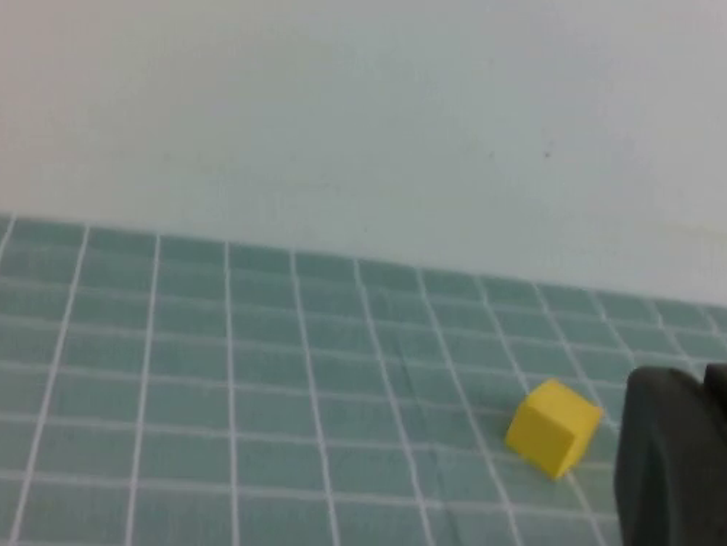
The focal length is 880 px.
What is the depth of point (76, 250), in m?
0.59
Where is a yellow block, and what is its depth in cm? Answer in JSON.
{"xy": [553, 427], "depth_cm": 49.4}
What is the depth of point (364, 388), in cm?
53.5
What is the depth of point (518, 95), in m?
0.63
